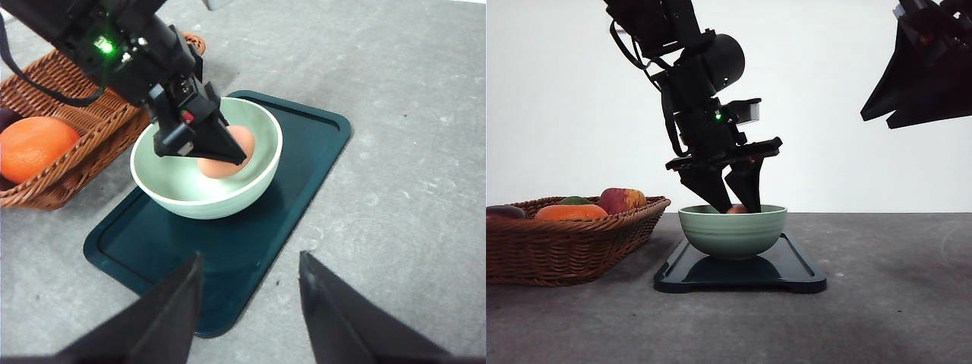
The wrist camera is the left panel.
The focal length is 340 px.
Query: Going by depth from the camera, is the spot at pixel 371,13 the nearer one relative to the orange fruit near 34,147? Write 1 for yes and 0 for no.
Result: 0
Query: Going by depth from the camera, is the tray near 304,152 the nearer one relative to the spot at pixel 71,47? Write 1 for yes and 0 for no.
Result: 0
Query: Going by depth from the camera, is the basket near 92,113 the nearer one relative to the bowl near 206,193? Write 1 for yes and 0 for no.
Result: 0
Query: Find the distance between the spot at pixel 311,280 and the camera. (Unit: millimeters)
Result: 102 mm or so.
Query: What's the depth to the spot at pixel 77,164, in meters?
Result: Depth: 0.341 m.
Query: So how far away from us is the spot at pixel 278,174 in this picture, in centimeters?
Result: I'd estimate 34.7 cm.
